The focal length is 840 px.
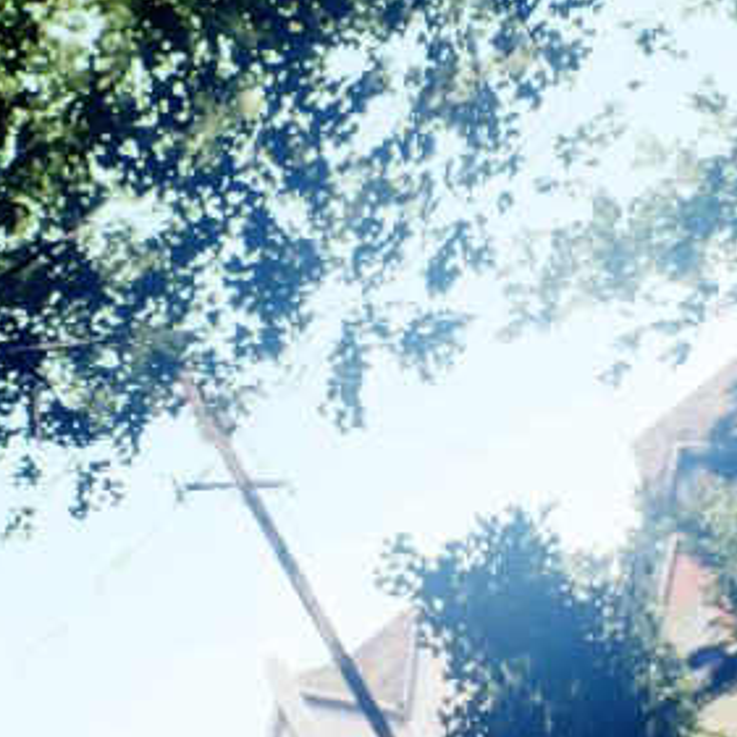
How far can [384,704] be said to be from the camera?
38.8 metres

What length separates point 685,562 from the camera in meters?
52.4

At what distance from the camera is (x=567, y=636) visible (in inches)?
361

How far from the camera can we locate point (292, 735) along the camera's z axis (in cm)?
4212

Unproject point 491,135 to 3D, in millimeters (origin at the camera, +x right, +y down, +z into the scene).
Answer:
(802, -1433, 5222)

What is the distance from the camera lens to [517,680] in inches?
351

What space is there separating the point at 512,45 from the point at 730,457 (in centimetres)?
3189

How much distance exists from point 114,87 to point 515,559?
6372mm

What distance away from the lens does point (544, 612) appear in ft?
30.1

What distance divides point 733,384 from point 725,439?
3.88m

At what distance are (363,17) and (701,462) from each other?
33273mm

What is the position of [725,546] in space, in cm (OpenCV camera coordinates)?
(812, 408, 1777)

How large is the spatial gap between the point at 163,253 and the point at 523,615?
556cm

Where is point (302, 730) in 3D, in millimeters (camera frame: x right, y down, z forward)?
(-2875, 17686, 41033)

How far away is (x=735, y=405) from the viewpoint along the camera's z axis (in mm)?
36611

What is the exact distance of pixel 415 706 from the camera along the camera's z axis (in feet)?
129

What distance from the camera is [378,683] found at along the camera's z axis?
41.3m
